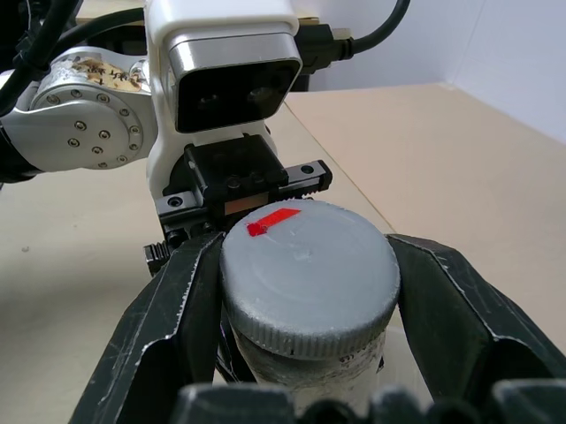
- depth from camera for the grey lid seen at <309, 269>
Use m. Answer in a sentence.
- In this image, the depth of the grey lid seen at <309, 269> is roughly 0.088 m.
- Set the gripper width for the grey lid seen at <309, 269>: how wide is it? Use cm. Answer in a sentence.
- The width across the grey lid seen at <309, 269> works out to 4.4 cm.
